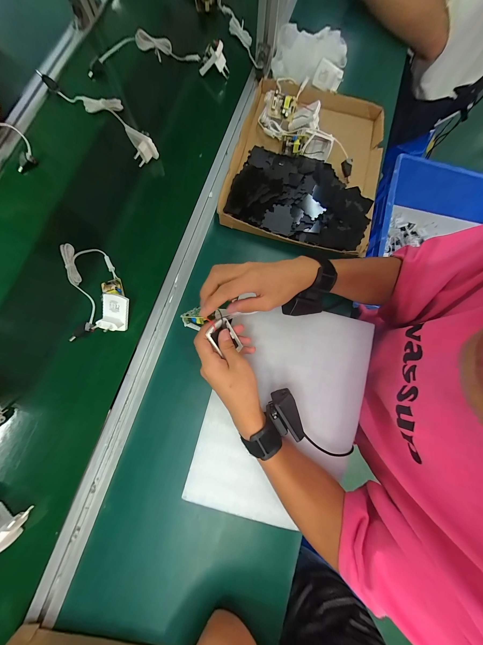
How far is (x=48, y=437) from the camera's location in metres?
0.423

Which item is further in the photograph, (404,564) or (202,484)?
(202,484)

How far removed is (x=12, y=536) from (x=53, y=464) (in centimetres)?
13.1

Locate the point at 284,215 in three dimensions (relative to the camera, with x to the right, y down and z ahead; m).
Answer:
(0.078, -0.194, 0.371)

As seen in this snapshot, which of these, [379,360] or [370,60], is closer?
[379,360]

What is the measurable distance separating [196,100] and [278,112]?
273 mm

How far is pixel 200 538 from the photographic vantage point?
12.91 inches

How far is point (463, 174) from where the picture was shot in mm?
731

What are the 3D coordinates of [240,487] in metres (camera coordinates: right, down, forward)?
(-0.001, 0.246, 0.305)

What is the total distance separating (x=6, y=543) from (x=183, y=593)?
0.252 metres

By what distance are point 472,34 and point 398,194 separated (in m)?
0.369

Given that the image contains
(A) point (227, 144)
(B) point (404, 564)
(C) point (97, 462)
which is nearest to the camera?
(B) point (404, 564)

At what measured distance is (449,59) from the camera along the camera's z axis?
21.58 inches

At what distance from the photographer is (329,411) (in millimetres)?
339

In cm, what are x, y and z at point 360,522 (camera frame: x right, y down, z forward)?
(14.5, 24.4, 24.9)

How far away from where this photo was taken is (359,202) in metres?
0.403

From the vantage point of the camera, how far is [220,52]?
442 mm

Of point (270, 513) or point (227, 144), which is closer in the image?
point (270, 513)

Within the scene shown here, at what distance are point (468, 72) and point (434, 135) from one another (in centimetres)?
23.2

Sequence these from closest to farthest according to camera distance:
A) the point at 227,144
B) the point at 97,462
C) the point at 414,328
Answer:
the point at 414,328 → the point at 97,462 → the point at 227,144

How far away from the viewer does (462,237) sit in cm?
27.0

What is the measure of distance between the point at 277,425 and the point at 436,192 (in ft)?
3.576

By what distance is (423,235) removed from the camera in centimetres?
84.8
